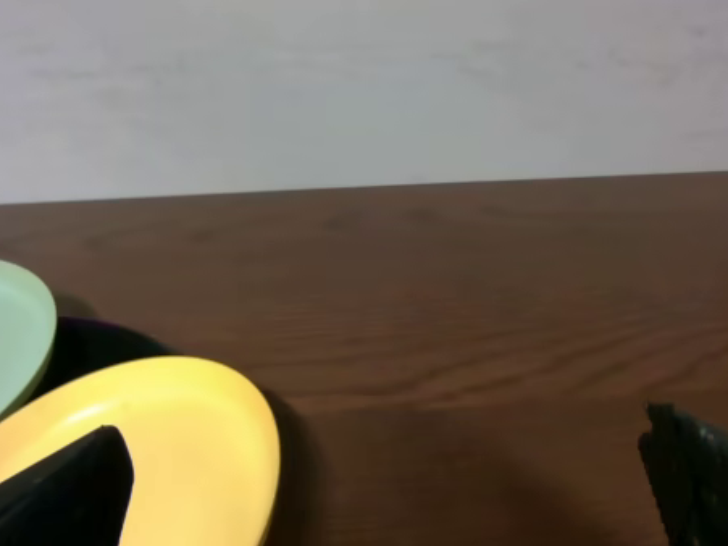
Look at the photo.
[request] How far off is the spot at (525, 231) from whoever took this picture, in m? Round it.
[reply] About 0.51 meters.
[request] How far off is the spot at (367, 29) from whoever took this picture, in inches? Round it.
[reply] About 20 inches.
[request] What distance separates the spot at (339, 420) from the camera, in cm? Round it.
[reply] About 31 centimeters.
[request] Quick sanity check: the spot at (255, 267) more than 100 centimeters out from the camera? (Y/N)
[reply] N.
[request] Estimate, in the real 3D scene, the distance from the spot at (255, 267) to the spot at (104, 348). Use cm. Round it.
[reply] About 15 centimeters.
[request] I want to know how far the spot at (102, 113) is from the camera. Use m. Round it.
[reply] About 0.55 meters.
